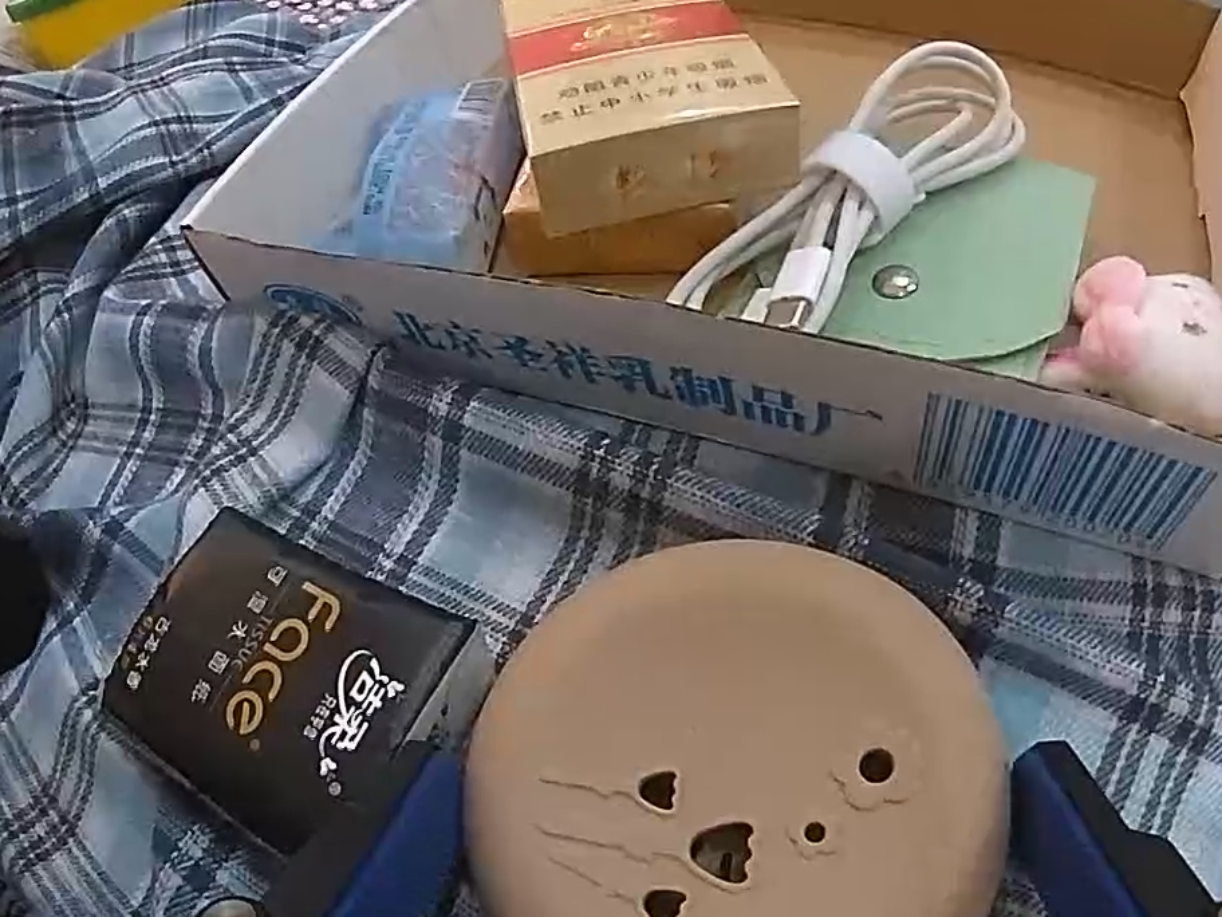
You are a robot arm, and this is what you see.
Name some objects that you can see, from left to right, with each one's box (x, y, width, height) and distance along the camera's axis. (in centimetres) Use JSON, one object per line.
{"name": "black tissue pack", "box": [102, 509, 391, 345], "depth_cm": 11.6}
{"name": "blue plastic tissue pack", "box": [319, 78, 205, 194], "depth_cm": 17.1}
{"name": "white charging cable", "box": [667, 42, 359, 290], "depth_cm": 16.1}
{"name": "green pouch", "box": [823, 158, 273, 220], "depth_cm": 15.9}

